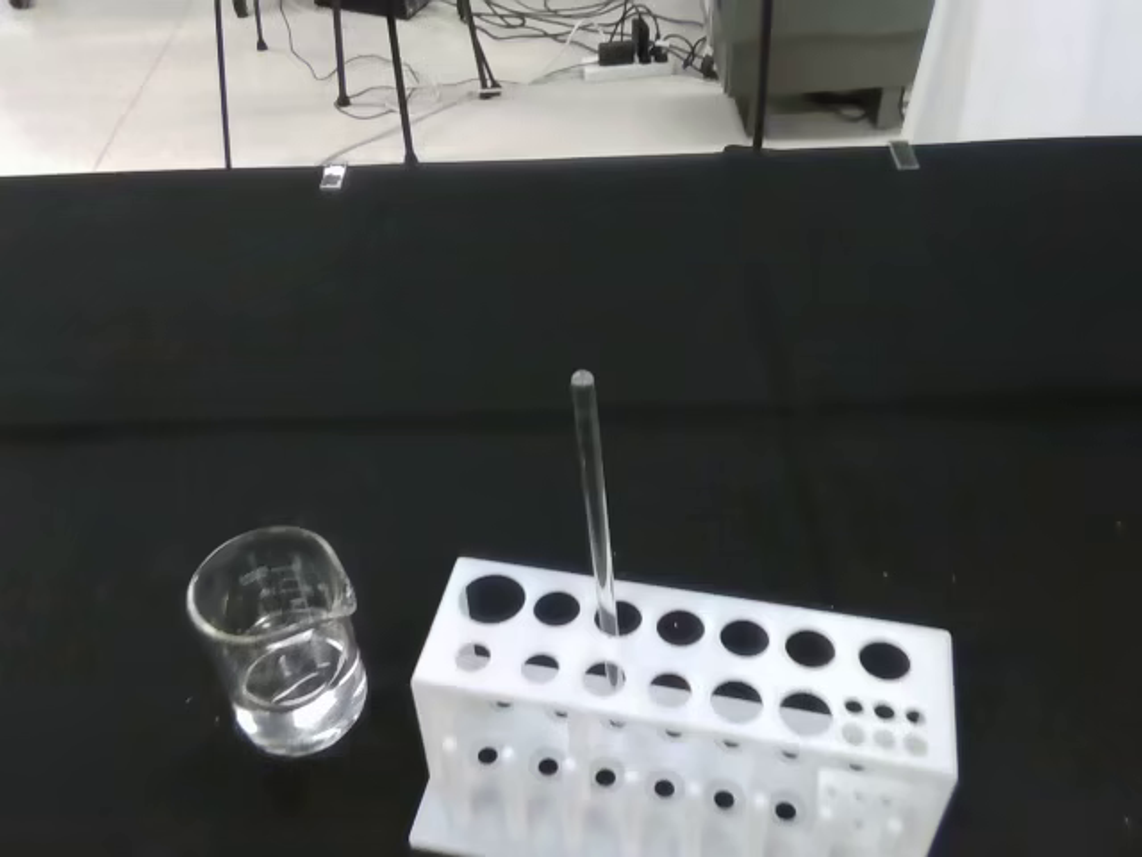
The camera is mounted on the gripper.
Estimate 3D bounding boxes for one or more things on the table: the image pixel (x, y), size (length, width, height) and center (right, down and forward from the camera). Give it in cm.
glass beaker: [273, 607]; [6.9, 6.6, 9.7]; [-13.8, 10.5, 53.2] cm

